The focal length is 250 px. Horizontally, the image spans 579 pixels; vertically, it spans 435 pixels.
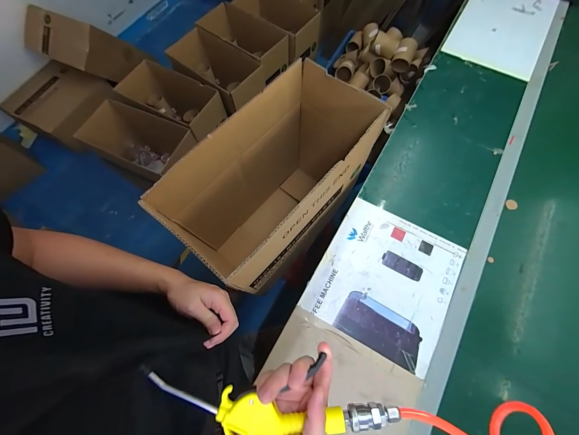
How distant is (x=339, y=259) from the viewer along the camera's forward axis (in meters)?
0.61

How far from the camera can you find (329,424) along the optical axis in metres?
0.26

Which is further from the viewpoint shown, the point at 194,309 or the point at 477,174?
the point at 477,174

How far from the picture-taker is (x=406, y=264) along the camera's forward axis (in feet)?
1.98

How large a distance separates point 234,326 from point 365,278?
0.35m

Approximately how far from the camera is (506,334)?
21.54 inches

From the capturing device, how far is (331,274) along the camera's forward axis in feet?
1.97

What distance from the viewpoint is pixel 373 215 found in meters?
0.65

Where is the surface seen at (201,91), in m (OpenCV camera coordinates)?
(-0.428, -0.614, 1.214)

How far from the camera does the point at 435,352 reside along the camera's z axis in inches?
21.15

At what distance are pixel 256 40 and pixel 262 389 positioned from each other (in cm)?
161.1

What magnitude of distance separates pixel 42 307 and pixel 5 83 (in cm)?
202.1

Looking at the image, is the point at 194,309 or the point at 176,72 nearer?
the point at 194,309

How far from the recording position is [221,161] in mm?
588

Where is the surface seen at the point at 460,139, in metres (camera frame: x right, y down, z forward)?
(0.496, -0.226, 0.720)

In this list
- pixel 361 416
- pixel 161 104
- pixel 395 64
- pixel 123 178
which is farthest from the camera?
pixel 123 178

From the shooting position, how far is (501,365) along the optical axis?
520 millimetres

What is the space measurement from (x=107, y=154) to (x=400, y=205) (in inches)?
47.88

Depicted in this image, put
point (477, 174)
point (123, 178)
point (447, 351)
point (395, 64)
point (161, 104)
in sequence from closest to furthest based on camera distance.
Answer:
point (447, 351), point (477, 174), point (395, 64), point (161, 104), point (123, 178)

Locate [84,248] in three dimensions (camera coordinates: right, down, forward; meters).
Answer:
(-0.310, 0.047, 0.376)

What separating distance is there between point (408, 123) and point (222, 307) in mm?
733

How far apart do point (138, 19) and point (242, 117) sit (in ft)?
7.33

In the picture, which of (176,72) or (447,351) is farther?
(176,72)
